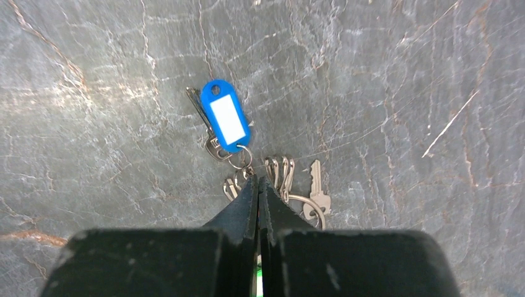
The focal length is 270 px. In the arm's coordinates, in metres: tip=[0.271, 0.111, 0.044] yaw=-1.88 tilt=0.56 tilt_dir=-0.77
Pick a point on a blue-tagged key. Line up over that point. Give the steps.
Blue-tagged key: pixel (221, 105)
Going straight down, the gripper lands at: (243, 152)
Error right in the picture: about -0.014 m
Error up in the picture: about 0.034 m
Picture right, in the arm's axes = (cos(yaw), sin(yaw)) = (cos(-1.88), sin(-1.88)) = (-0.304, -0.953)
Picture up, in the arm's axes = (-sin(yaw), cos(yaw)) = (0.953, -0.304)
Move = error right * picture right + error up * picture up = -0.014 * (-0.304, -0.953) + 0.034 * (0.953, -0.304) = (0.037, 0.003) m
Goal = tip + move = (0.271, 0.111) + (0.037, 0.003) = (0.308, 0.114) m
Distance to move = sqrt(0.037^2 + 0.003^2) = 0.037 m
Already lined up (within 0.02 m)? 0.037 >= 0.02, so no
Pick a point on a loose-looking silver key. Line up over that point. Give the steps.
Loose-looking silver key: pixel (219, 154)
Going straight down, the gripper lands at: (243, 152)
Error right in the picture: about -0.016 m
Error up in the picture: about 0.000 m
Picture right, in the arm's axes = (cos(yaw), sin(yaw)) = (cos(-1.88), sin(-1.88)) = (-0.304, -0.953)
Picture up, in the arm's axes = (-sin(yaw), cos(yaw)) = (0.953, -0.304)
Move = error right * picture right + error up * picture up = -0.016 * (-0.304, -0.953) + 0.000 * (0.953, -0.304) = (0.005, 0.015) m
Goal = tip + move = (0.271, 0.111) + (0.005, 0.015) = (0.276, 0.126) m
Distance to move = sqrt(0.005^2 + 0.015^2) = 0.016 m
Already lined up (within 0.02 m)? 0.016 < 0.02, so yes
